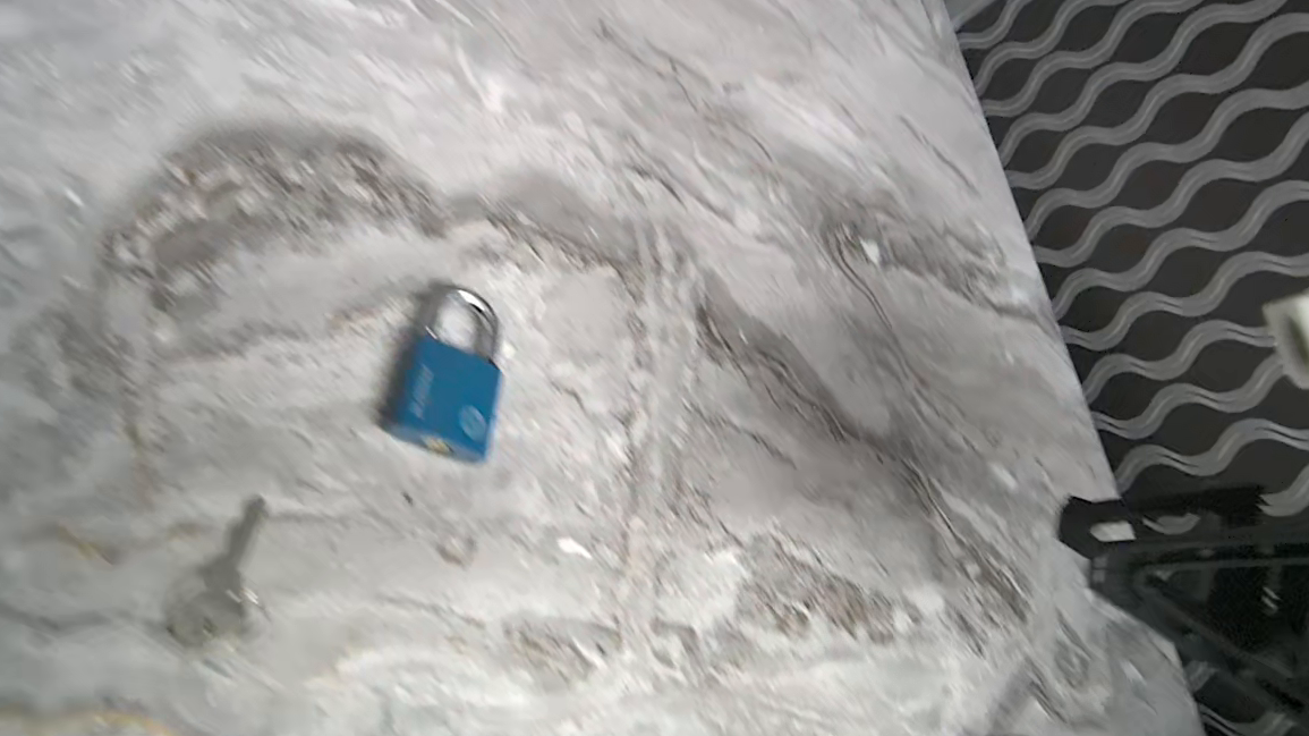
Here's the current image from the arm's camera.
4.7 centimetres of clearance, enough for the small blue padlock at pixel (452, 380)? Yep.
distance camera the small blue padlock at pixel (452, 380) I'd say 27.5 centimetres.
